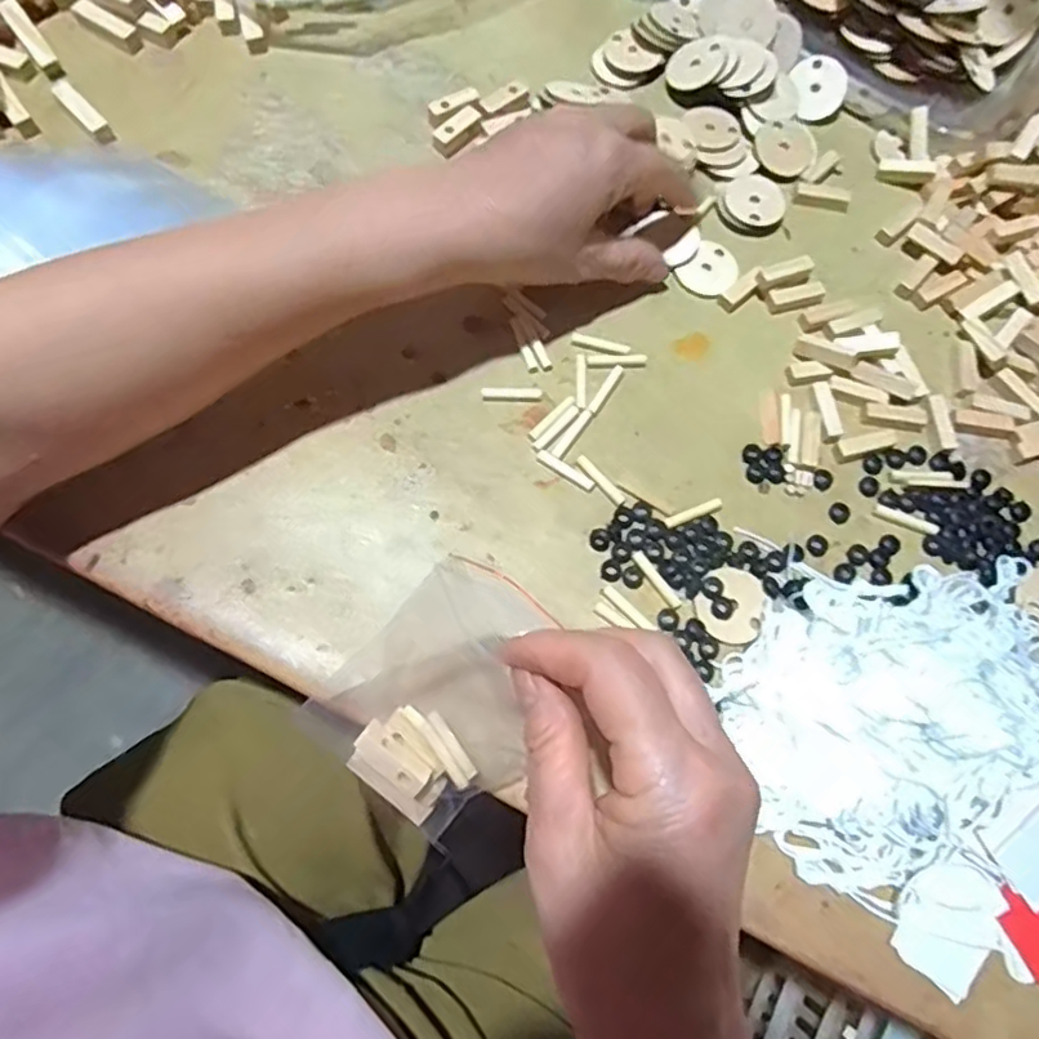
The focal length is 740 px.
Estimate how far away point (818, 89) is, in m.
0.434
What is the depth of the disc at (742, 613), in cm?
33.5
